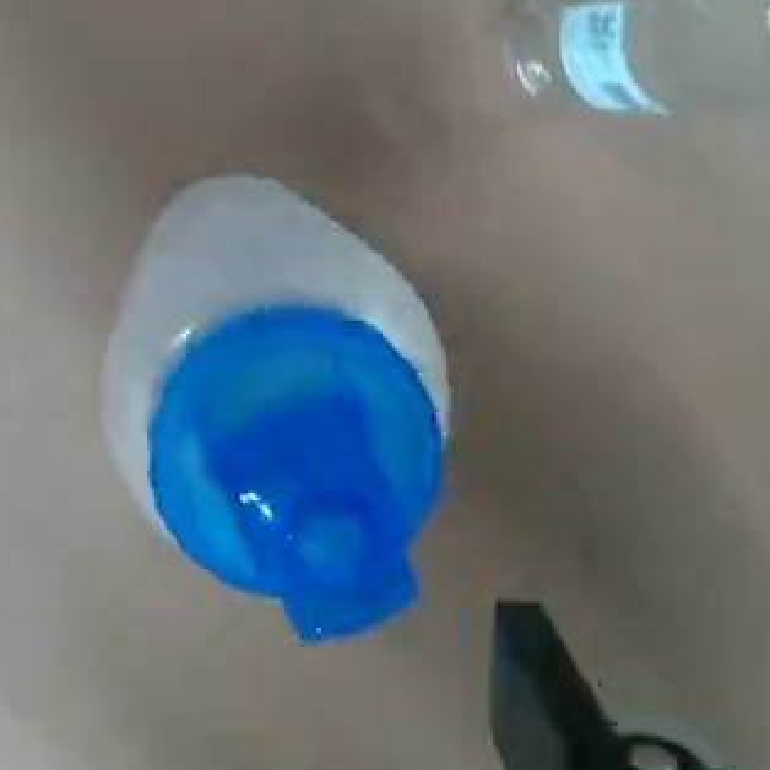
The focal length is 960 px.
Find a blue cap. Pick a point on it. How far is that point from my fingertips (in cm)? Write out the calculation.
Where the fingertips would meet: at (218, 616), depth ≈ 15.6 cm
Blue cap: at (295, 427), depth ≈ 18.8 cm
Ahead = object depth − fingertip depth = 18.8 − 15.6 = 3.2 cm
Right of the fingertips ≈ 1.3 cm
Down from the fingertips ≈ -2.7 cm
Total distance = √(ahead² + right² + down²) = √(3.2² + 1.3² + (-2.7)²) = 4.4 cm
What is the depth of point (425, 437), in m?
0.202
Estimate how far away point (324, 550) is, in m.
0.185
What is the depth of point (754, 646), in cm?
50.2
